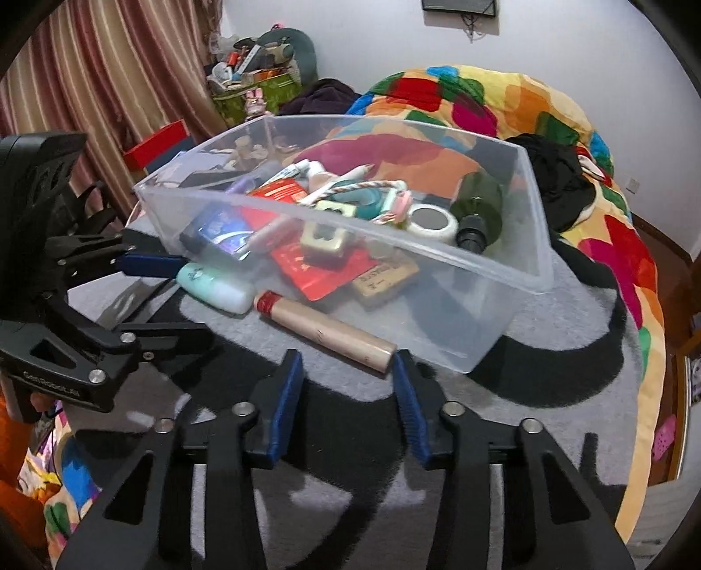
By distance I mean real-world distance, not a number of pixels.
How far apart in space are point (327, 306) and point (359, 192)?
0.268 feet

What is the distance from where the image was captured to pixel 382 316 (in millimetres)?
120

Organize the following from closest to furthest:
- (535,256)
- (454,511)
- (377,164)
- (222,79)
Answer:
1. (454,511)
2. (535,256)
3. (377,164)
4. (222,79)

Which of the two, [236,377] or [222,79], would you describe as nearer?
[236,377]

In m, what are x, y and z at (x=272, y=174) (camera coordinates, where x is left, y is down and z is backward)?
(0.081, -0.131, -0.278)

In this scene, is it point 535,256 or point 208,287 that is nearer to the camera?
point 535,256

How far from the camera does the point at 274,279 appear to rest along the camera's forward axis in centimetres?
14.4

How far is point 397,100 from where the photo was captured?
0.596 meters

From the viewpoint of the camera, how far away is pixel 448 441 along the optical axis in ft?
0.215

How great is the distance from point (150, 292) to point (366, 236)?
0.190 m

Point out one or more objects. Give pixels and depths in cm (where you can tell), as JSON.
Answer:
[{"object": "rumpled multicoloured quilt", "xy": [504, 101], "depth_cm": 51.4}, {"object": "red flat packet", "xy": [323, 273], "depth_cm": 11.8}, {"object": "red band", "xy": [267, 302]}, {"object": "striped curtain", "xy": [110, 79]}, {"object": "clear plastic storage bin", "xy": [504, 272]}, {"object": "black cap", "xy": [472, 236], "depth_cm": 14.9}]

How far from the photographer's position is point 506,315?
83 millimetres

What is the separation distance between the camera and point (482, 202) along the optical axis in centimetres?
15.5

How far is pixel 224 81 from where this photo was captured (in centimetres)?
131.9

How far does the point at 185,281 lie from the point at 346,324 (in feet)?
0.406

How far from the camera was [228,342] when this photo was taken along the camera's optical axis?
14.5 centimetres

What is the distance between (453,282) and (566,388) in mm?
108

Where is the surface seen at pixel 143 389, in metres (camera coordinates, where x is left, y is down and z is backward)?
(0.123, 0.060, -0.124)
